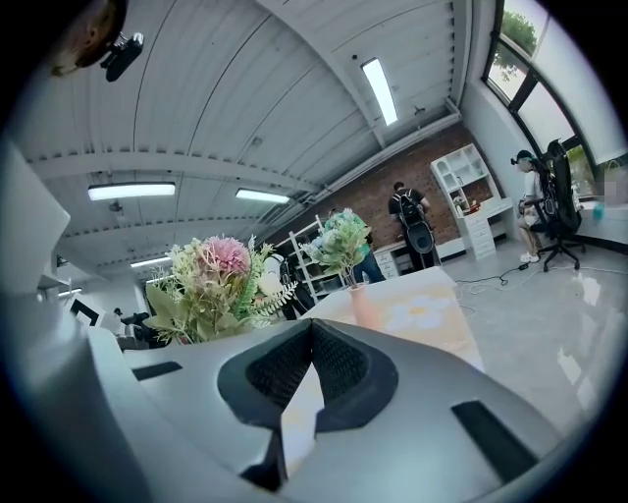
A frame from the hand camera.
What is the depth value of the vase at (358, 301) in m? Leave out the unit.
0.34

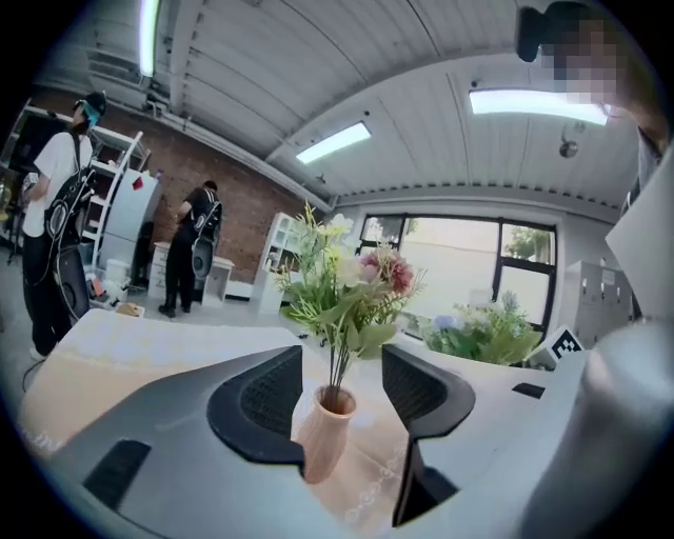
What is the depth value of pixel (360, 225) in m? Leave out the unit.
3.48

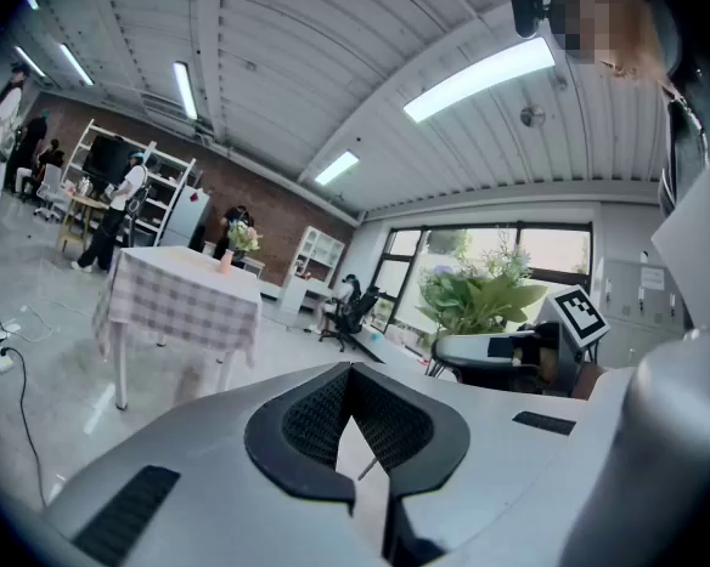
What is the depth value of the vase at (226, 260) in m? Leave out the unit.
0.86

